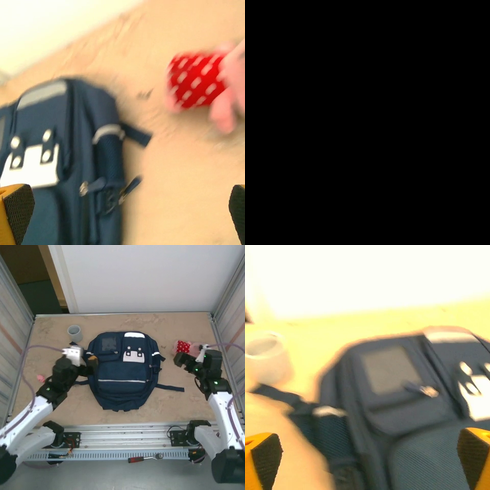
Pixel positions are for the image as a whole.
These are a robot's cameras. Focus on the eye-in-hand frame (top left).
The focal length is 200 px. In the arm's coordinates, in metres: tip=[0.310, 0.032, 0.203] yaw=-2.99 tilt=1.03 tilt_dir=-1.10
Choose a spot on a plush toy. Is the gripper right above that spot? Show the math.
Plush toy: pixel (222, 86)
Where the gripper would land: (205, 216)
Error right in the picture ≈ 0.053 m
Error up in the picture ≈ 0.137 m
Picture right, in the arm's axes = (cos(yaw), sin(yaw)) = (cos(-2.99), sin(-2.99)) = (-0.989, -0.151)
Picture up, in the arm's axes = (-sin(yaw), cos(yaw)) = (0.151, -0.989)
Move = error right * picture right + error up * picture up = 0.053 * (-0.989, -0.151) + 0.137 * (0.151, -0.989) = (-0.032, -0.143) m
Goal = tip + move = (0.310, 0.032) + (-0.032, -0.143) = (0.278, -0.111) m
Length of the move = sqrt((-0.032)^2 + (-0.143)^2) = 0.147 m
Lined up (within 0.02 m)? 0.147 >= 0.02, so no
